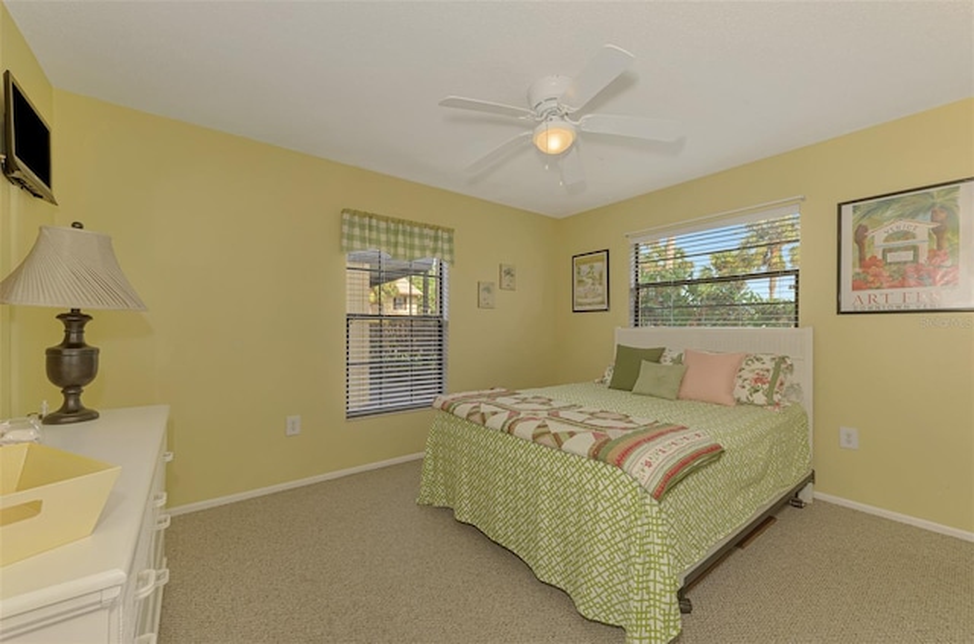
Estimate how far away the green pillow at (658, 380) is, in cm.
300.0
